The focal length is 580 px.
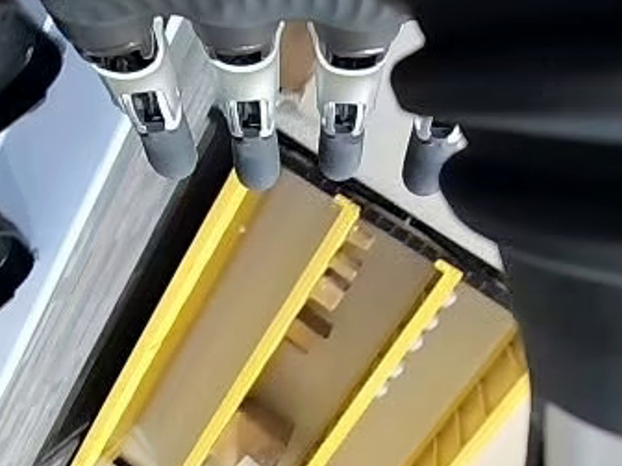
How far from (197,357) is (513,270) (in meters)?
1.949

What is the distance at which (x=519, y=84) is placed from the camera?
0.207ft

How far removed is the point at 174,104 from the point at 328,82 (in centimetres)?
4.3

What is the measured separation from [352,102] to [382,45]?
28mm

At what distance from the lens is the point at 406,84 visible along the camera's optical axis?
7.9cm

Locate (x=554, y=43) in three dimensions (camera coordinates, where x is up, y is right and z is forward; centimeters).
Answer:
(1.8, 2.4, 6.1)

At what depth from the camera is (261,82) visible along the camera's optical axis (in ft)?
0.538

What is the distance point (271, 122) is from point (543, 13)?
0.417 ft

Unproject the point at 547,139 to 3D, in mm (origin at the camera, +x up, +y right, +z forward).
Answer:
(10, 26, 68)

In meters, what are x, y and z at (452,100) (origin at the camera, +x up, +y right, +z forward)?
(0.015, 0.017, 0.072)

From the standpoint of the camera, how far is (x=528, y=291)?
0.256ft

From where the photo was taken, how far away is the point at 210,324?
191.0 centimetres

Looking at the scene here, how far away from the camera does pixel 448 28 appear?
0.070 meters

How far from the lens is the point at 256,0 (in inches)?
3.86

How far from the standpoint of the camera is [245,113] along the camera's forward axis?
6.88 inches

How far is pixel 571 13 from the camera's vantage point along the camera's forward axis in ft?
0.195

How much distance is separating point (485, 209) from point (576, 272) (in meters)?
0.014
